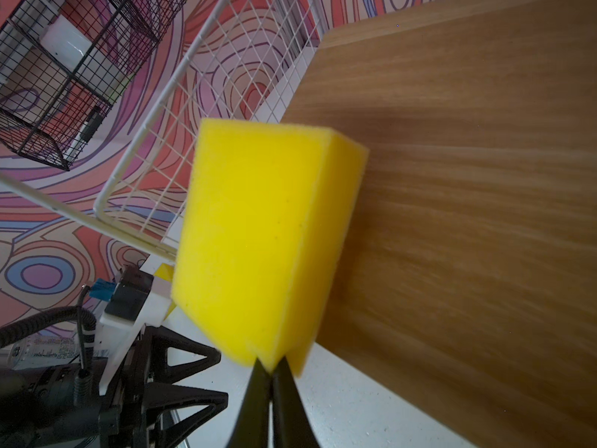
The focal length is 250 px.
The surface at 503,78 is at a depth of 0.12 m.
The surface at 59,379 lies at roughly 0.19 m from the camera.
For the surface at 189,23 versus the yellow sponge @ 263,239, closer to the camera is the yellow sponge @ 263,239.
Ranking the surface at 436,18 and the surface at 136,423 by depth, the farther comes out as the surface at 136,423.
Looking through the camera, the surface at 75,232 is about 0.50 m away.
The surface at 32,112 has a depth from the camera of 0.37 m.
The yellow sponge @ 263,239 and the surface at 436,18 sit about 0.16 m from each other.
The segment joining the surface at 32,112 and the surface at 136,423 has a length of 0.50 m.
